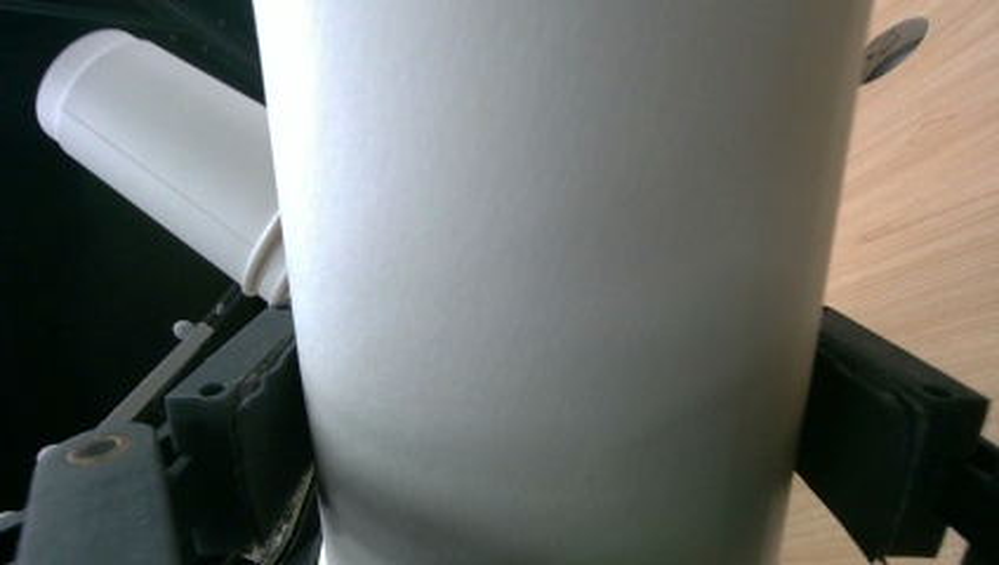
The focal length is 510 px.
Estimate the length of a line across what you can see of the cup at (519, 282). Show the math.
Real size ≈ 6.7 cm
Edge pixels: (290, 282), (823, 282)
Apparent size = 823 − 290 = 533 px
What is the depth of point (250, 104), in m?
0.234
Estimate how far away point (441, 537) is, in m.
0.066
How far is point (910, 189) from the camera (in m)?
0.249
